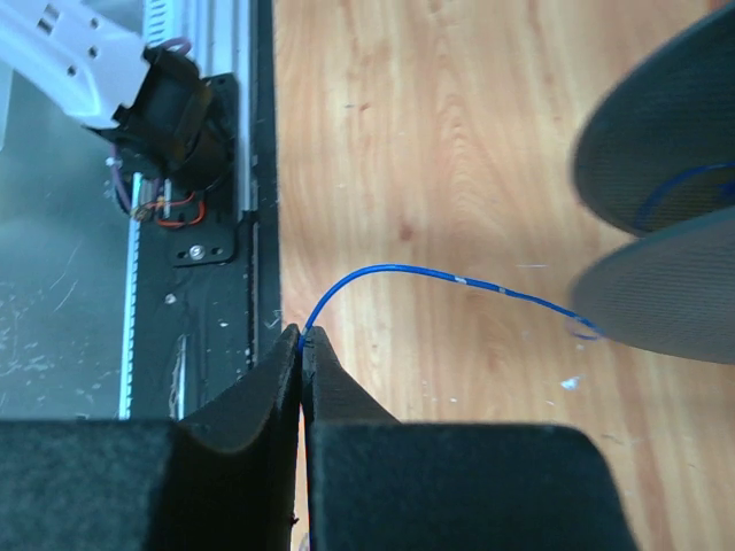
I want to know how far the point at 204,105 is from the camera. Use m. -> 0.381 m, roughly.
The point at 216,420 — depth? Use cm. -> About 7.6 cm from the camera.
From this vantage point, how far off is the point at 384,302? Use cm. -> It's 42.1 cm away.
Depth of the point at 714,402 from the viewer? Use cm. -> 36.4 cm, roughly.
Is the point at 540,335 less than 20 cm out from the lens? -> Nope
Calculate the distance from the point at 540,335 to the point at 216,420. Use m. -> Straight line: 0.354 m.
